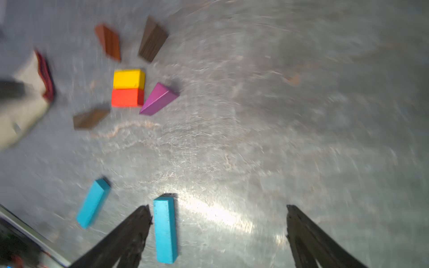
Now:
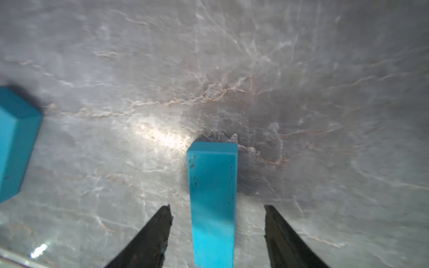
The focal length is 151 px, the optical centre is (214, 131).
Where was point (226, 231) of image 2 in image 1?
[168, 238]
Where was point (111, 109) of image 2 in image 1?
[133, 185]
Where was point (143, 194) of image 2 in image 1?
hidden
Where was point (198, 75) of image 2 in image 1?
[160, 172]
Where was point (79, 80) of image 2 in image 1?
[124, 175]
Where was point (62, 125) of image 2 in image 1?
[116, 191]
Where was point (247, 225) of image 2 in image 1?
[182, 239]
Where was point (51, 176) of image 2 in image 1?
[107, 214]
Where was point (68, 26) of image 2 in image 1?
[124, 159]
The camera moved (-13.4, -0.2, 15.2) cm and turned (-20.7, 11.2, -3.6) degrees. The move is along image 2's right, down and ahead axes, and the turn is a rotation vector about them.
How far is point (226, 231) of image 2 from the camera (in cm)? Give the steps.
Same point in image 1: (168, 238)
Lens distortion: small, but non-square pixels can throw off triangulation
Depth ~ 9.8 cm
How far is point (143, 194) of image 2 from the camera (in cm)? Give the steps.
Same point in image 1: hidden, so can't triangulate
Depth ~ 11.6 cm
